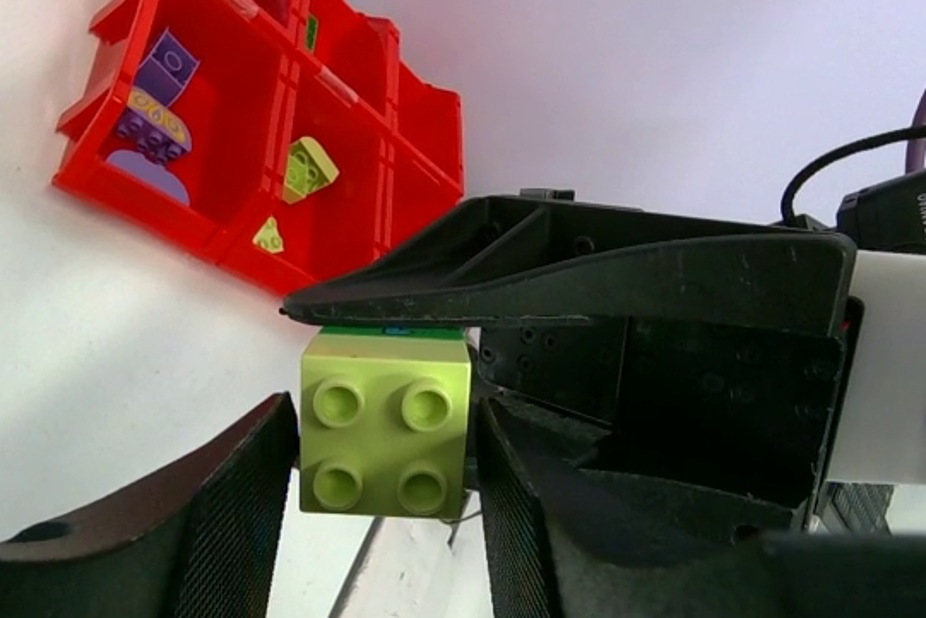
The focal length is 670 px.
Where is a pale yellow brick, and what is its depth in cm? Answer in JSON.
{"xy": [384, 425], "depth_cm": 12.8}
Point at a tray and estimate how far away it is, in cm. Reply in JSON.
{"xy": [105, 168], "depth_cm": 40.8}
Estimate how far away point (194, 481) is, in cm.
9.4
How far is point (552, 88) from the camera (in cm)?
74.2
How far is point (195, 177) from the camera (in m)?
0.514
